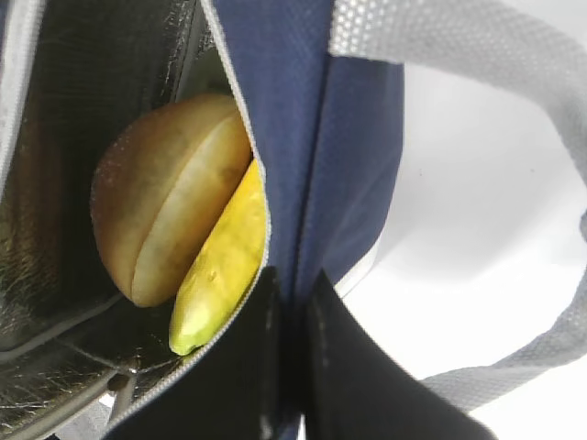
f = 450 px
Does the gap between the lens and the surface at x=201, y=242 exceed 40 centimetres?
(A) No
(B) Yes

A

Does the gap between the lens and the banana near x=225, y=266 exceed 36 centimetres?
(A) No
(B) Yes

A

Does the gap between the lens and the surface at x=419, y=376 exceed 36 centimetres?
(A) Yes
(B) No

B

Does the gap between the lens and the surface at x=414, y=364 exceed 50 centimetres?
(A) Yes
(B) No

B

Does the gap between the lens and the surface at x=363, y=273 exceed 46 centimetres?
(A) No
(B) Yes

A

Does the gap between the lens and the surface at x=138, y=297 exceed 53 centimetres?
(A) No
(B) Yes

A

